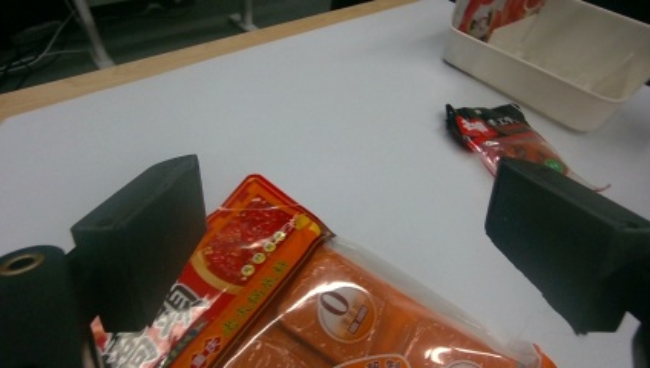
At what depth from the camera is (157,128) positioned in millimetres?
325

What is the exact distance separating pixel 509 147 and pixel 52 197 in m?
0.412

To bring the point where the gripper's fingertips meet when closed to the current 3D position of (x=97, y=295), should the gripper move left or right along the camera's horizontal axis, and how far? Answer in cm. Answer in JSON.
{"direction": "left", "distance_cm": 4.8}

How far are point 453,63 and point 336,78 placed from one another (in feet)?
0.573

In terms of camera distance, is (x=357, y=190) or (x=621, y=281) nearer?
(x=621, y=281)

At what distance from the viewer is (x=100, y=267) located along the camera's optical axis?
6.1cm

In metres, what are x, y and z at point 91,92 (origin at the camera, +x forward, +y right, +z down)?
(0.359, -0.254, -0.100)

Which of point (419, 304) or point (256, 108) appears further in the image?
point (256, 108)

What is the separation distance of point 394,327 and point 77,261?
18.3cm

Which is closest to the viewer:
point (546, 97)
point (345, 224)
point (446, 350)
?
point (446, 350)

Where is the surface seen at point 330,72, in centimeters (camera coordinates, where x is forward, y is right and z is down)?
(42.7, 0.7, -14.3)

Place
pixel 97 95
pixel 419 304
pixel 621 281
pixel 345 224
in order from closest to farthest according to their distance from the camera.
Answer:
pixel 621 281
pixel 419 304
pixel 345 224
pixel 97 95

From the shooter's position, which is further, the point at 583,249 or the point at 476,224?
the point at 476,224

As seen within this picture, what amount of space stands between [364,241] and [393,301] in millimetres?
59

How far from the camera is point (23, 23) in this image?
1.552 m

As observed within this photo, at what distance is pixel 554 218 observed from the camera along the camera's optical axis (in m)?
0.072

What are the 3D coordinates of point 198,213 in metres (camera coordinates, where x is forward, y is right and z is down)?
(0.089, -0.034, 0.008)

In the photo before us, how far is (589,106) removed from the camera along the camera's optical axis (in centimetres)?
36.5

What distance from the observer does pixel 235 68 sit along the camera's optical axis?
1.344 ft

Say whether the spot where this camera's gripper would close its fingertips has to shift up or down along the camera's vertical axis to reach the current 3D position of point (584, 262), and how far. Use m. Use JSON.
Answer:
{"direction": "down", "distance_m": 0.020}

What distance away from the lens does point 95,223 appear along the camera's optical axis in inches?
2.38

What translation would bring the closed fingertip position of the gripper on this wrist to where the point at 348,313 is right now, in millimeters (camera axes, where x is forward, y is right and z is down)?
(97, 10, 84)

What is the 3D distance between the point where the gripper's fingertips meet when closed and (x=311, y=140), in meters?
0.234

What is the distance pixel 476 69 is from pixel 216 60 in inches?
13.35

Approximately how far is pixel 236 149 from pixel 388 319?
0.204 meters

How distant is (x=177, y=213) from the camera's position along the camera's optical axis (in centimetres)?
7.8

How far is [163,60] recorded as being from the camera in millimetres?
416
